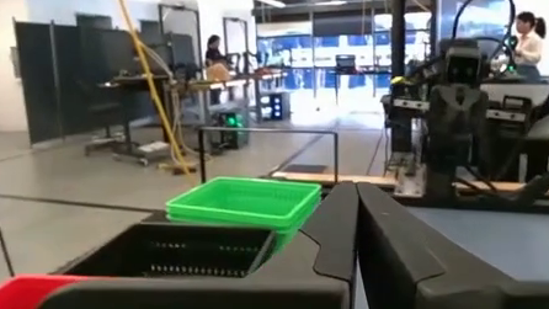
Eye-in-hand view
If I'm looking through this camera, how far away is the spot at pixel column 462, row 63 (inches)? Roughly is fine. 20 in
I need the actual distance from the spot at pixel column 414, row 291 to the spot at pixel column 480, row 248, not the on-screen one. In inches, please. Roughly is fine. 23 in
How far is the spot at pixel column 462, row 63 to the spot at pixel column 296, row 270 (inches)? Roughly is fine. 21 in
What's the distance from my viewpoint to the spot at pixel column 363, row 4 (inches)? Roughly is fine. 180 in
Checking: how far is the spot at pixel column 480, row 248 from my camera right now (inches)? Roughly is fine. 22 in
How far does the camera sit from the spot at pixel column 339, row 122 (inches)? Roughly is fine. 181 in
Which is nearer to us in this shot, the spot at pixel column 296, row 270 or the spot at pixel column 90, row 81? the spot at pixel column 296, row 270
